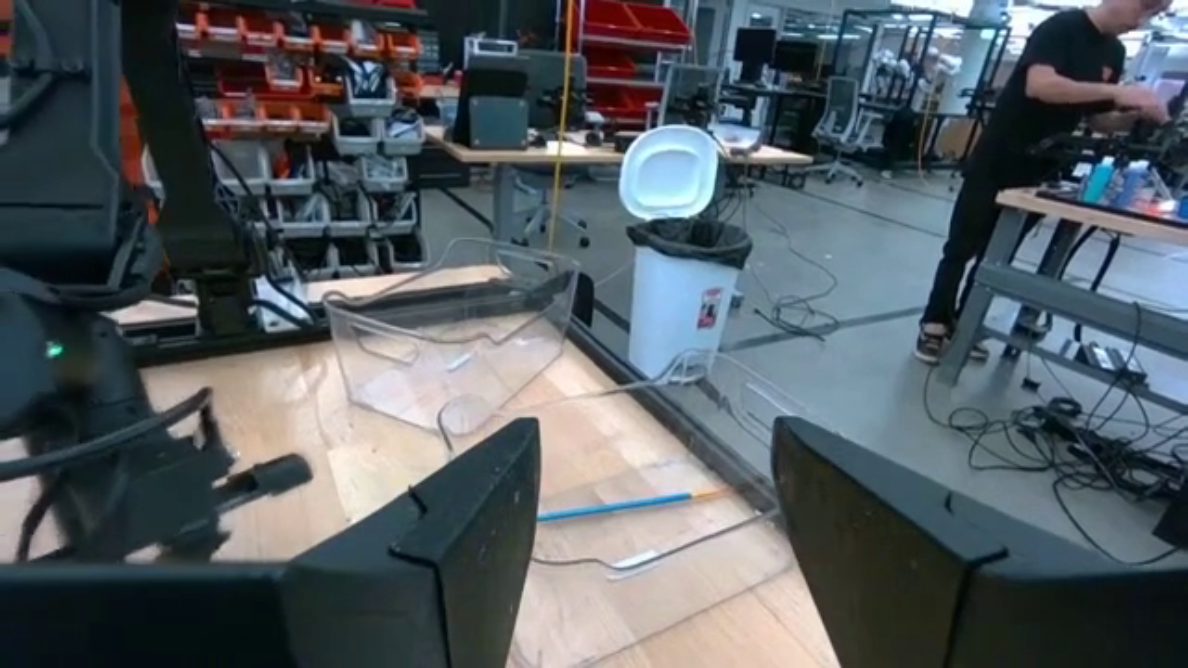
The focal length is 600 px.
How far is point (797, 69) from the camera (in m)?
5.434
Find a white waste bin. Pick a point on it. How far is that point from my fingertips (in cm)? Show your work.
Where the fingertips would meet: pixel (655, 439), depth ~ 10.9 cm
White waste bin: pixel (691, 251), depth ~ 209.0 cm
Ahead = object depth - fingertip depth = 209.0 - 10.9 = 198.1 cm
Right of the fingertips ~ 31.6 cm
Down from the fingertips ~ -31.6 cm
Straight-line distance = sqrt(ahead**2 + right**2 + down**2) = sqrt(198.1**2 + 31.6**2 + (-31.6)**2) = 203.1 cm
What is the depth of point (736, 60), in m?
5.367
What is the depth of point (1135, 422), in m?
2.330
